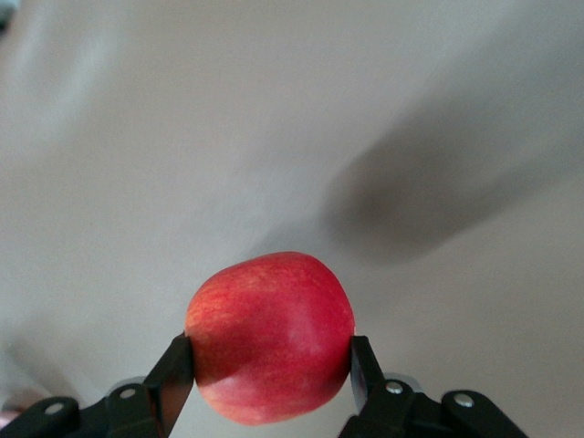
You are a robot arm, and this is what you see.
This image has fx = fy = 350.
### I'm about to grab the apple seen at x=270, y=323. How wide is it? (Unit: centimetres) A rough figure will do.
Around 7 cm.

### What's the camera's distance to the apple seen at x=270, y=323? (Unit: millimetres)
Around 139 mm.

